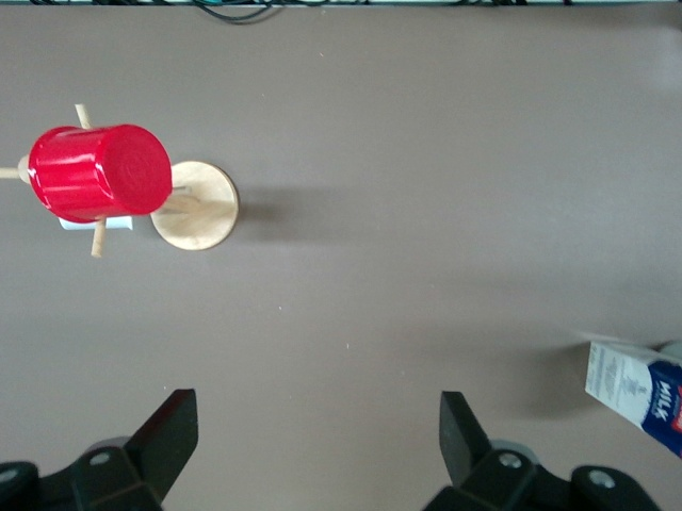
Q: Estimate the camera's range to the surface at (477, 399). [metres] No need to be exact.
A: 0.57 metres
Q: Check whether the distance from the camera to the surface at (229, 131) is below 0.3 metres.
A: No
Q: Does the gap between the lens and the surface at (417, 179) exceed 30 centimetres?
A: Yes
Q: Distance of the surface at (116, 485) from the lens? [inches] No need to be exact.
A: 4 inches
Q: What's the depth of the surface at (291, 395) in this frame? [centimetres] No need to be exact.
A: 59 centimetres
